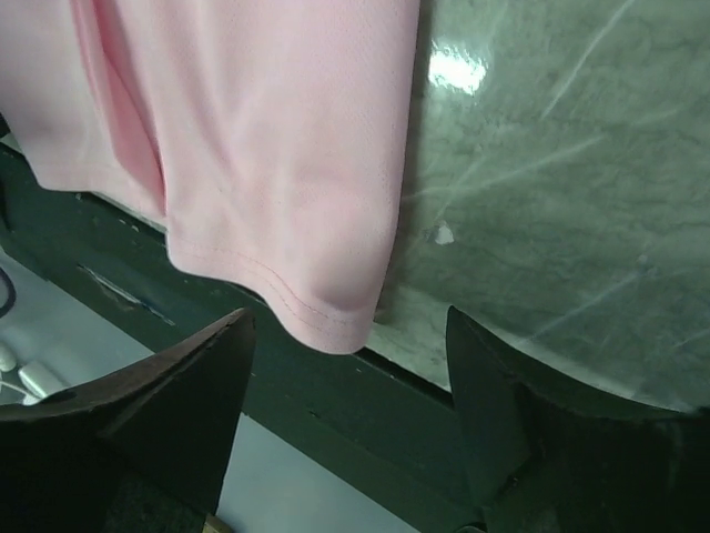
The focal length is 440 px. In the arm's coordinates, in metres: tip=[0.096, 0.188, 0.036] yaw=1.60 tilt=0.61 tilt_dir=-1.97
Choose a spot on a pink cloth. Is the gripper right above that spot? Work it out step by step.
Pink cloth: pixel (242, 121)
Spot straight below the gripper: (375, 290)
Error right in the image ≈ -0.067 m
Error up in the image ≈ 0.048 m
Image right, in the arm's axes = (cos(yaw), sin(yaw)) = (cos(1.60), sin(1.60)) = (-0.029, 1.000)
Image up, in the arm's axes = (-sin(yaw), cos(yaw)) = (-1.000, -0.029)
Move = error right × image right + error up × image up = -0.067 × (-0.029, 1.000) + 0.048 × (-1.000, -0.029) = (-0.046, -0.068) m
Goal = tip + move = (0.096, 0.188) + (-0.046, -0.068) = (0.050, 0.120) m
Length of the move = √((-0.046)² + (-0.068)²) = 0.082 m
Lined up (within 0.02 m)? 0.082 ≥ 0.02, so no
